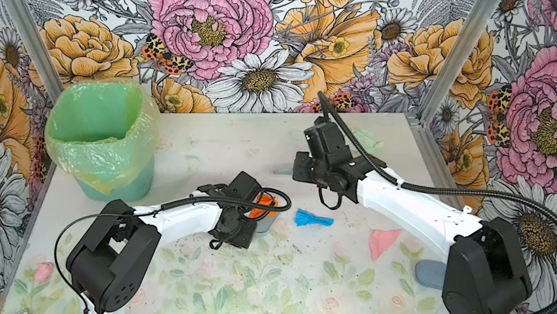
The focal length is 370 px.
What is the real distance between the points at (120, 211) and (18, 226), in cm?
61.5
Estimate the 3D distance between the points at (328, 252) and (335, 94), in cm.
53.1
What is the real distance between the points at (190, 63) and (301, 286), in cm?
68.5
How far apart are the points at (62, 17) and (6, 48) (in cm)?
16.2
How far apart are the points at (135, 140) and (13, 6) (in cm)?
48.0
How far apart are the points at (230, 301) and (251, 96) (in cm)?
63.6
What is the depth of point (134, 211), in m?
0.538
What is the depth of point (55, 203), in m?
1.012
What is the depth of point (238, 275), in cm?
89.5
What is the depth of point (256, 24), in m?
1.016
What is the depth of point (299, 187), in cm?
106.6
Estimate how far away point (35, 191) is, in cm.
106.4
